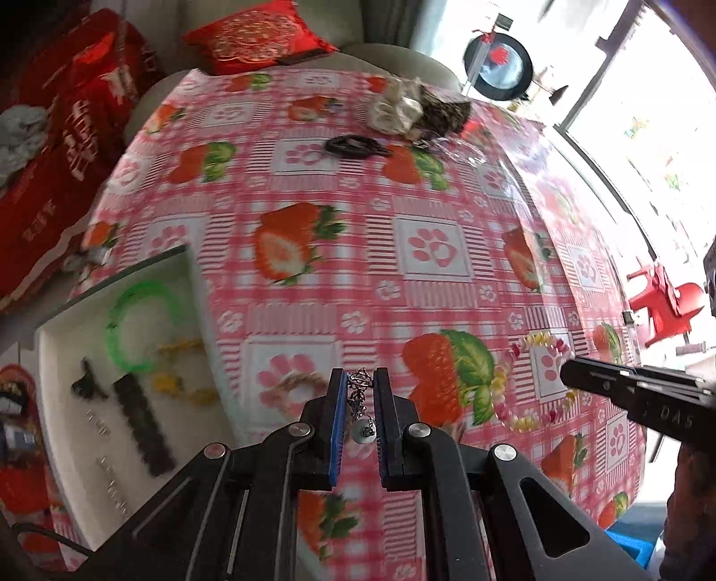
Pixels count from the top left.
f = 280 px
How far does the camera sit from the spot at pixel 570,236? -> ~30.8 cm
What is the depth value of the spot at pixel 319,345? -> ~20.2 cm
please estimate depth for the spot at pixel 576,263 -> ~28.8 cm
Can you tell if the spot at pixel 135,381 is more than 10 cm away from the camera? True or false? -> true
